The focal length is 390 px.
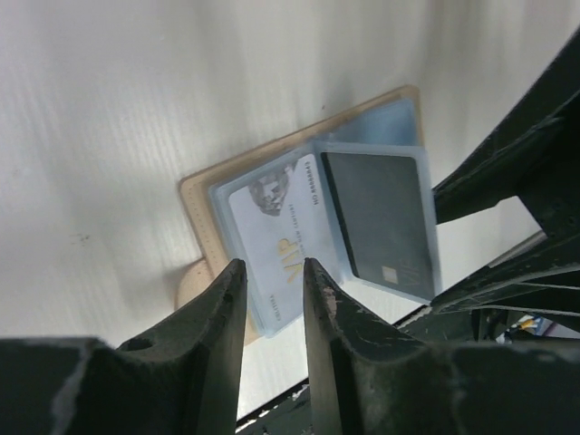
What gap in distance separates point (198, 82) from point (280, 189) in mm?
66

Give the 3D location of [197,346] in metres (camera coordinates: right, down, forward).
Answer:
(-0.017, 0.023, 0.069)

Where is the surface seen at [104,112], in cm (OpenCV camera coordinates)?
(-7.4, -4.2, 15.3)

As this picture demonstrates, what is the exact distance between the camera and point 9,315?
151 millimetres

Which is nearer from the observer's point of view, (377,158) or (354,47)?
(377,158)

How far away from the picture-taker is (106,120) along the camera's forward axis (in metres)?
0.15

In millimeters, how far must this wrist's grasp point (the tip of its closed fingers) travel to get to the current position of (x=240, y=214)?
48

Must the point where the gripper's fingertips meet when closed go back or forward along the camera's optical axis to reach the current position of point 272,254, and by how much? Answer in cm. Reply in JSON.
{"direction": "forward", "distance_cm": 6.0}

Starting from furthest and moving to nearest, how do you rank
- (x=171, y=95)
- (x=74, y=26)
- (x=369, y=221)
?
(x=369, y=221), (x=171, y=95), (x=74, y=26)

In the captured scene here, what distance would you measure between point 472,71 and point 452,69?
0.075 ft

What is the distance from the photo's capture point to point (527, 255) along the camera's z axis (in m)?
0.17

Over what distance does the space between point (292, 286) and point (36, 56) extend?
0.16 m

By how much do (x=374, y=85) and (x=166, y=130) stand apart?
0.13 meters

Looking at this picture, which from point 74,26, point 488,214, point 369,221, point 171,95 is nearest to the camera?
point 74,26

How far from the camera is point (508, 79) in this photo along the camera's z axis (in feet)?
1.01

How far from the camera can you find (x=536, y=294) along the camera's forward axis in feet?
0.62

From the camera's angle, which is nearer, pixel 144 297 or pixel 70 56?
pixel 70 56

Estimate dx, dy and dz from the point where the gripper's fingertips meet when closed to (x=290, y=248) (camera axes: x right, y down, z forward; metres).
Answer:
(0.006, -0.002, 0.067)

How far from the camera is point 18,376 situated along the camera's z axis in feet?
0.10

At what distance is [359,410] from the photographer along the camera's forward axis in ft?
0.18

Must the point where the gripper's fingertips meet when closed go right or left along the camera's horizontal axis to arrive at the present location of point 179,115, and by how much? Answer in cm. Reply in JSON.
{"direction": "left", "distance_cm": 4.2}

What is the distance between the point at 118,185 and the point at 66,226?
26 mm

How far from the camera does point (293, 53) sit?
0.638 ft

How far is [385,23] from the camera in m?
0.22

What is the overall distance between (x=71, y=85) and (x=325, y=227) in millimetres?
142

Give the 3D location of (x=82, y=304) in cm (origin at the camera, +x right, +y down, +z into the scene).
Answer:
(-9.0, 3.8, 16.6)

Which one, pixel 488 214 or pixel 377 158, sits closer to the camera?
pixel 377 158
